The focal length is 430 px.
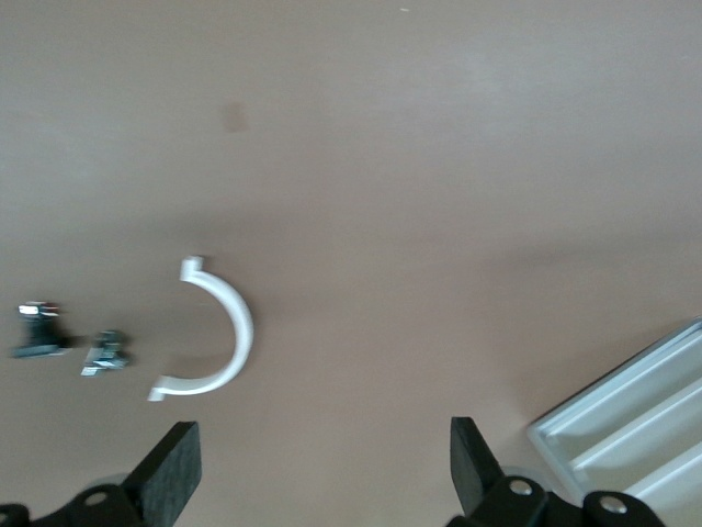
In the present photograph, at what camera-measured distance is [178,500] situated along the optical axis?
0.427 feet

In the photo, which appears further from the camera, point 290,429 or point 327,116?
point 290,429

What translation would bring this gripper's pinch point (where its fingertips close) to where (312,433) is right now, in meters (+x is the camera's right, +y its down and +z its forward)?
(-0.047, 0.161, 0.412)

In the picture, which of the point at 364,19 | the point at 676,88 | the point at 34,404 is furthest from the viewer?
the point at 34,404

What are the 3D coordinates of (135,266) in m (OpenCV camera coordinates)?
(-0.259, -0.002, 0.500)

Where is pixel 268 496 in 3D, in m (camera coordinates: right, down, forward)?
(-0.123, 0.325, 0.601)

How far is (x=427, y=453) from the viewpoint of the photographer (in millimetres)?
597

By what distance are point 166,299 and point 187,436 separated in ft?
1.358

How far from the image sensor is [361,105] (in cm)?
46.7

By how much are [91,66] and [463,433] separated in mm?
508

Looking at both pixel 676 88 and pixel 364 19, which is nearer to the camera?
pixel 364 19

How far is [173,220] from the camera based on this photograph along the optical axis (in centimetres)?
48.8

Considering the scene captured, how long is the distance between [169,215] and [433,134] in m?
0.316

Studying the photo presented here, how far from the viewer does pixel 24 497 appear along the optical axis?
0.576 metres

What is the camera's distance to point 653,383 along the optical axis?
551 millimetres

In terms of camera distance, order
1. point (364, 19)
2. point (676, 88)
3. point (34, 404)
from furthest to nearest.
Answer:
1. point (34, 404)
2. point (676, 88)
3. point (364, 19)

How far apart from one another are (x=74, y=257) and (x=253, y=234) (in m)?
0.212

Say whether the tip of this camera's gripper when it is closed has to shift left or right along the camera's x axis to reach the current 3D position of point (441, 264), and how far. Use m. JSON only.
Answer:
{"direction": "right", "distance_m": 0.117}

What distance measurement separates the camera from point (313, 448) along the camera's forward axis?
1.912ft

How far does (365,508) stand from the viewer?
0.616m

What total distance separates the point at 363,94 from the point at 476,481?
1.404 ft

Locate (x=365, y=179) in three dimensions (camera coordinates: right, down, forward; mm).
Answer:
(13, -102, 489)

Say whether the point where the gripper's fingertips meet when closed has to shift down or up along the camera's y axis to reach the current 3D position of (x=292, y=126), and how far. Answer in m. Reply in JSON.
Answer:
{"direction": "up", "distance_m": 0.218}

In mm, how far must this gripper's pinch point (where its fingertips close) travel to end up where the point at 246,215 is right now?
368

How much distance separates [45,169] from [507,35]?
526mm

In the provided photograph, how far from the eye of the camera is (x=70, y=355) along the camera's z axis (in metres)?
0.524
